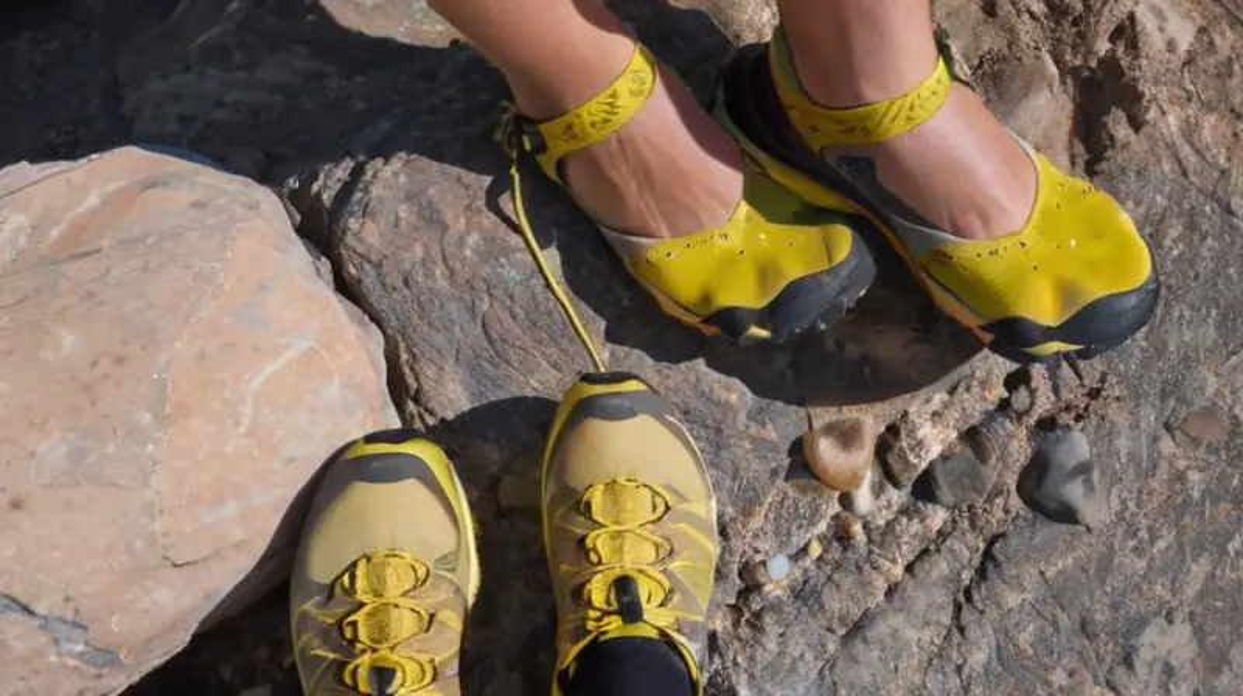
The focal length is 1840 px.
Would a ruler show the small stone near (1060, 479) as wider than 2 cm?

Yes.

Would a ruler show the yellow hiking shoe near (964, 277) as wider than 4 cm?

Yes.

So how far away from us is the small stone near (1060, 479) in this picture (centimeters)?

101.4 cm.

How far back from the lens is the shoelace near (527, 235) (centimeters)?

101.2 cm.

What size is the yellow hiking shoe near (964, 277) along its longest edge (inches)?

9.8 in.

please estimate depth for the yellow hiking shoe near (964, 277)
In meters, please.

0.949 m.

